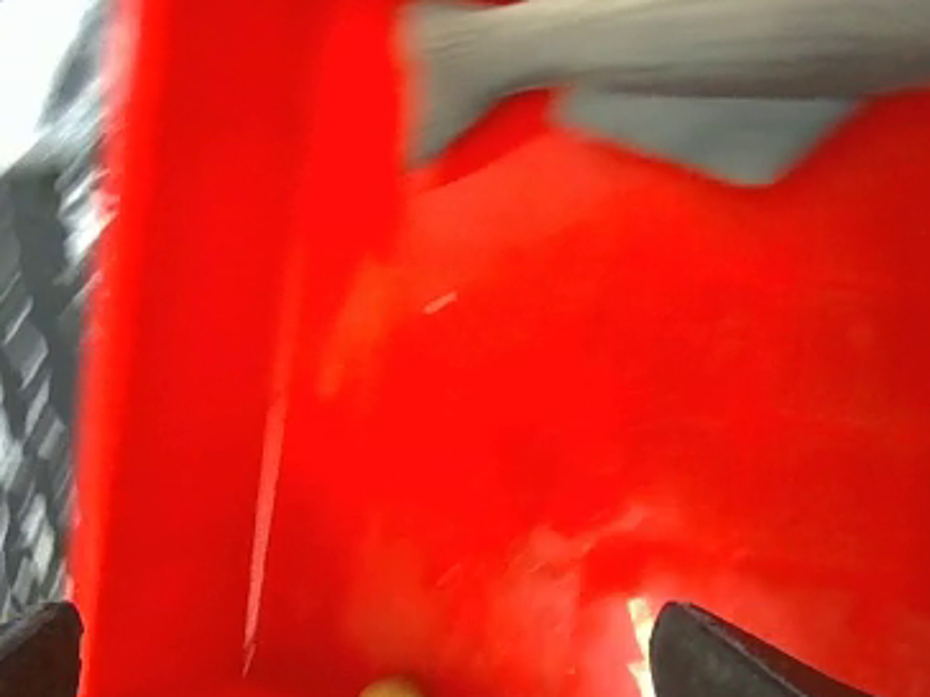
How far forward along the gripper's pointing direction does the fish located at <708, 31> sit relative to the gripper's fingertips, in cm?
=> 17.3 centimeters.
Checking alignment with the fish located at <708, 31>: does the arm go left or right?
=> Right.
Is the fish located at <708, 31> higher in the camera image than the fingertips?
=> Yes.
